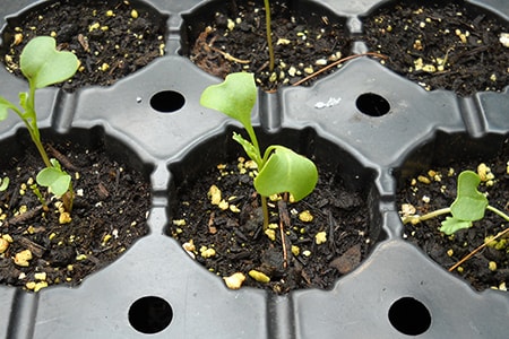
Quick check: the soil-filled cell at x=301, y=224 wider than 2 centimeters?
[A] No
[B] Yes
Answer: [B]
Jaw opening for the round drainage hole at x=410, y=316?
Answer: 1 centimeter.
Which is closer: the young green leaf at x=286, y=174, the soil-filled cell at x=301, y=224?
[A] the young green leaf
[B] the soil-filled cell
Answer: [A]
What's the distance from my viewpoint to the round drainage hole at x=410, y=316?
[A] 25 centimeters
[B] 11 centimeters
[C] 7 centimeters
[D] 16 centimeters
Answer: [A]
